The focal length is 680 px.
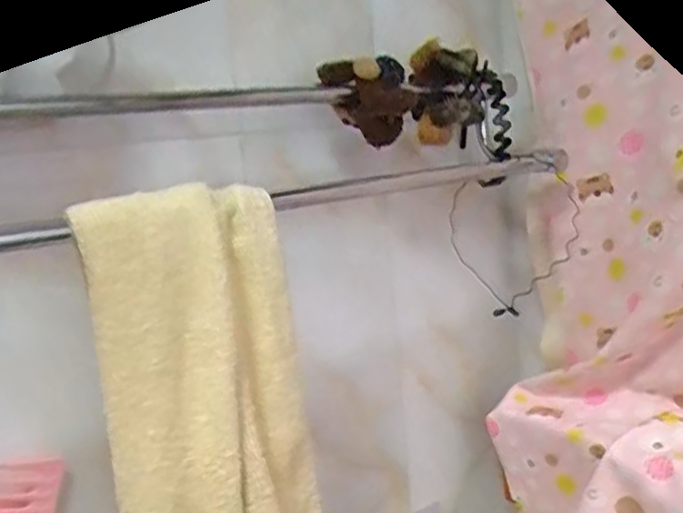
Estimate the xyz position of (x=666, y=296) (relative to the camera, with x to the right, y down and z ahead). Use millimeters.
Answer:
(266, 33, 561)

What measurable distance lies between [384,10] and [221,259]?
0.34m

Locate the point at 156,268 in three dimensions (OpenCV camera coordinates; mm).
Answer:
(-103, 7, 383)

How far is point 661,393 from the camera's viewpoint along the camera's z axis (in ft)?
2.06

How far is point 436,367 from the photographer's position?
2.462 ft

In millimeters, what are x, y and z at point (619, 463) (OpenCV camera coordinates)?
(239, 178, 589)

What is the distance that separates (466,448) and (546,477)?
129 millimetres

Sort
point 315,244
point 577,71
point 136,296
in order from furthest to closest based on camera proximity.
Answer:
point 577,71
point 315,244
point 136,296

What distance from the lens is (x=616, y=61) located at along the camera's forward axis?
60.6 cm

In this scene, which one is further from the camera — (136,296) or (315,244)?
(315,244)

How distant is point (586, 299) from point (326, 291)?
265 millimetres

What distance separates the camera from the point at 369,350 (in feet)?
2.26

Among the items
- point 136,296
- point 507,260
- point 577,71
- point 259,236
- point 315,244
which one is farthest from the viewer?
point 507,260

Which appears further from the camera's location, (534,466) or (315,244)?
(534,466)

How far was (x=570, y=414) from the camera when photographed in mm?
671

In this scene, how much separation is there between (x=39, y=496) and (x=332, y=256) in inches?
11.52

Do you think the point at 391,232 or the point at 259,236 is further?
the point at 391,232

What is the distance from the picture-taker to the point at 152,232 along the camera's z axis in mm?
383

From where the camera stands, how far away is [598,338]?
2.212 ft

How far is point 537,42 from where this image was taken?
2.180ft

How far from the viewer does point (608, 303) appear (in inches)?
25.95

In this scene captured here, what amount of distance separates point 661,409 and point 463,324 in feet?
0.71

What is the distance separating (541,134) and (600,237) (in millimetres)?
127
